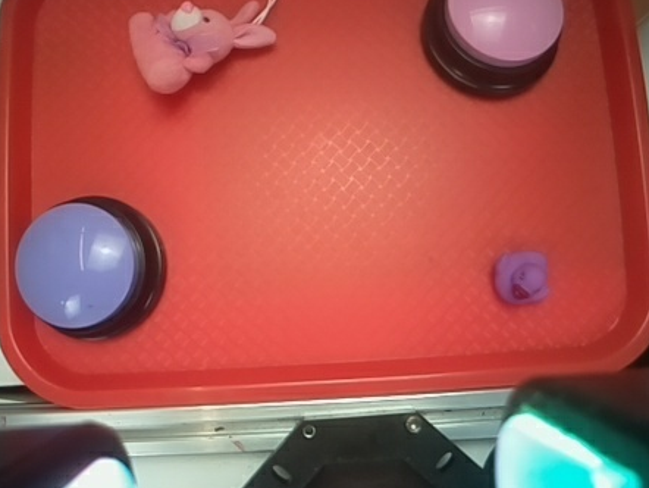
### Estimate the distance between the camera and the pink button seen at x=499, y=13. [millimeters] Format: JSON
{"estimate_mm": 287}

### Is the blue-lavender button seen at x=82, y=269 nearer than 400 mm to the camera or not? Format: JSON
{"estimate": true}

### How far is the pink button seen at x=499, y=13 from the blue-lavender button seen at x=82, y=269 in millimeters? Format: JSON
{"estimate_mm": 278}

### How far away does the small pink plush toy seen at x=191, y=38 sit from the point where this was shot in millimeters? Format: JSON
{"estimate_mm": 285}

### How far does the tiny purple rubber duck seen at x=521, y=277 lie from the point of view of this shot in millimeters? Format: JSON
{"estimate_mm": 279}

### So how far away from us is the spot at pixel x=196, y=218 in this picture in millimeters? Format: JSON
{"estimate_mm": 296}

### i need the depth for the red tray seen at x=348, y=200
[millimeters] Format: JSON
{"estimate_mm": 301}

### Give me the depth of the spot at pixel x=106, y=252. [millimeters] Format: JSON
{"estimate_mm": 259}

